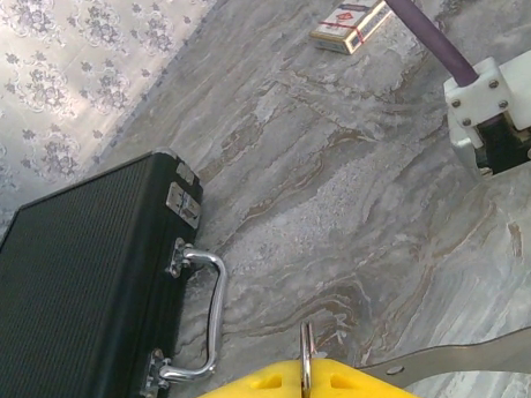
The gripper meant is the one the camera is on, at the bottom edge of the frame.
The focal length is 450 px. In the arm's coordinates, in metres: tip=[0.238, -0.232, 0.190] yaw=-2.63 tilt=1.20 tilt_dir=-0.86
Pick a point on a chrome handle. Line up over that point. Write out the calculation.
Chrome handle: pixel (192, 256)
Where the gripper would land: below the image
Offset right in the image ≈ -0.170 m
Offset up in the image ≈ 0.176 m
Image right, in the arm's axes = (cos(yaw), sin(yaw)) = (cos(-2.63), sin(-2.63)) = (-0.872, -0.490)
Image up, in the arm's axes = (-sin(yaw), cos(yaw)) = (0.490, -0.872)
Move = offset right × image right + offset up × image up = -0.170 × (-0.872, -0.490) + 0.176 × (0.490, -0.872) = (0.234, -0.070) m
Target = tip + move = (0.238, -0.232) + (0.234, -0.070) = (0.472, -0.302) m
Distance to move = √(0.234² + (-0.070)²) = 0.244 m
Lined up to begin with (within 0.02 m)? 0.244 ≥ 0.02, so no
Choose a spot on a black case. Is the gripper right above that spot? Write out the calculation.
Black case: pixel (76, 300)
Where the gripper would land: below the image
Offset right in the image ≈ -0.239 m
Offset up in the image ≈ 0.134 m
Image right, in the arm's axes = (cos(yaw), sin(yaw)) = (cos(-2.63), sin(-2.63)) = (-0.872, -0.490)
Image up, in the arm's axes = (-sin(yaw), cos(yaw)) = (0.490, -0.872)
Move = offset right × image right + offset up × image up = -0.239 × (-0.872, -0.490) + 0.134 × (0.490, -0.872) = (0.274, 0.000) m
Target = tip + move = (0.238, -0.232) + (0.274, 0.000) = (0.512, -0.232) m
Distance to move = √(0.274² + 0.000²) = 0.274 m
Lined up (within 0.02 m)? 0.274 ≥ 0.02, so no
